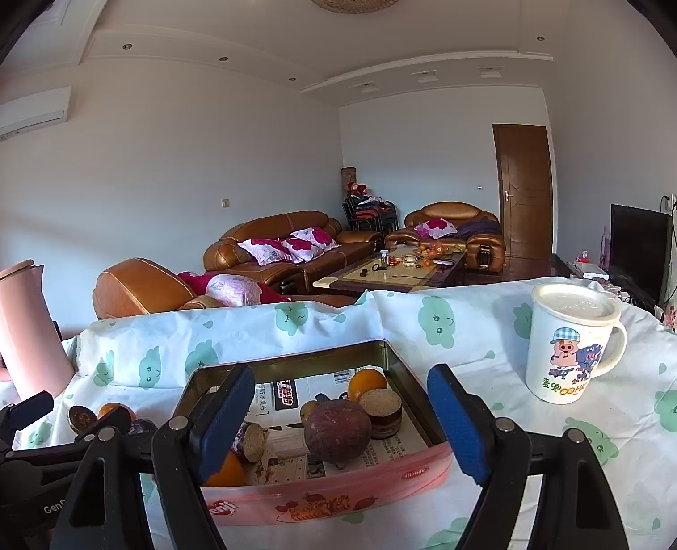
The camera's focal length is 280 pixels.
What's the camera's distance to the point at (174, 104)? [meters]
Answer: 2.0m
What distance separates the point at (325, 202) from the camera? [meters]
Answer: 4.2m
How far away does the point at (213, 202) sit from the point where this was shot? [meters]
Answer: 2.6m
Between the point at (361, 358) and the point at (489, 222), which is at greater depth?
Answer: The point at (489, 222)
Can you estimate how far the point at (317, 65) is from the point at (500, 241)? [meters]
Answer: 3.2m
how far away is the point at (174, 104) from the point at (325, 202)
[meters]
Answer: 2.7m
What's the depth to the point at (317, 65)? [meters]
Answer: 2.8m
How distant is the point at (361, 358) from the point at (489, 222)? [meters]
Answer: 3.7m
